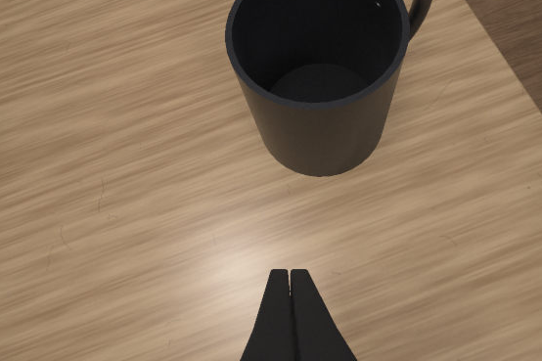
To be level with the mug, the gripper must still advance 14 cm.
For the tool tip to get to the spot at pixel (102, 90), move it 12 cm left, 6 cm up and 16 cm forward.
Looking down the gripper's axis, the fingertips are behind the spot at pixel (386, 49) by 9 cm.
